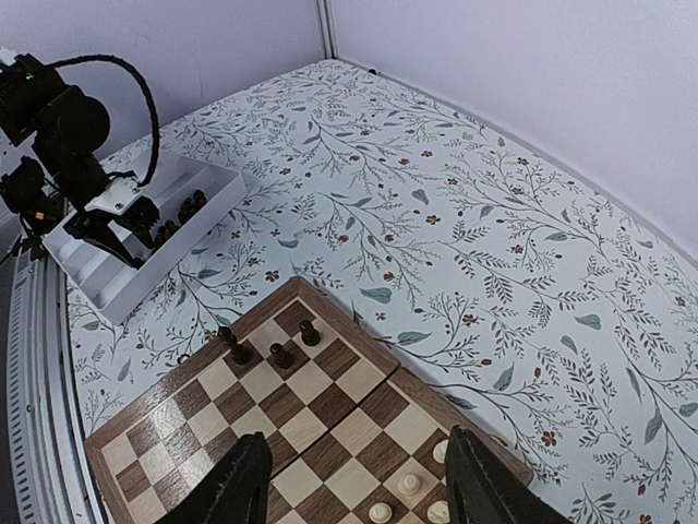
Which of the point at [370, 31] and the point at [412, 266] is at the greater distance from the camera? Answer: the point at [370, 31]
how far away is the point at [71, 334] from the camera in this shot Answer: ~38.2 centimetres
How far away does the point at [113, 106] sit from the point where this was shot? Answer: ~67.7 centimetres
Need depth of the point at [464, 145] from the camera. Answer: ~53.8 centimetres
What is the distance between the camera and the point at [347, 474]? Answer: ~24.4 centimetres
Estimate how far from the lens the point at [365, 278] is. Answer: ~39.3 centimetres
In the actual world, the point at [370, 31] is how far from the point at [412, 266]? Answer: ~62.3 centimetres
